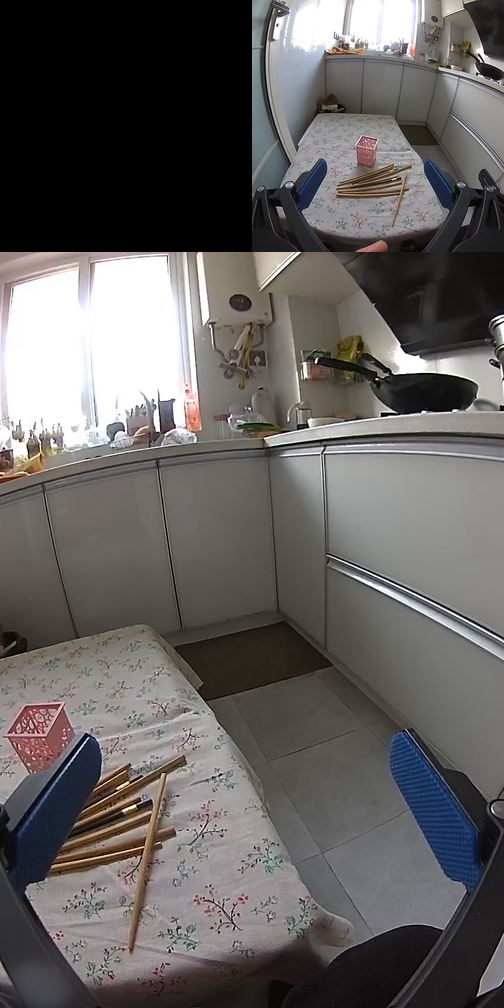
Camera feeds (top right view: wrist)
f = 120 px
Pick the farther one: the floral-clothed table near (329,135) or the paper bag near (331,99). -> The paper bag.
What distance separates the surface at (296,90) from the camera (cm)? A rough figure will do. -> 63 cm.
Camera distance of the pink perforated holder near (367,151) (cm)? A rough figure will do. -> 44 cm.
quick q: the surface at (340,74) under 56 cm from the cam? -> No.
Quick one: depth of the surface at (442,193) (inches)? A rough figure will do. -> 3 in.
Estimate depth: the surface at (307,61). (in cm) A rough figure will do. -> 68 cm.
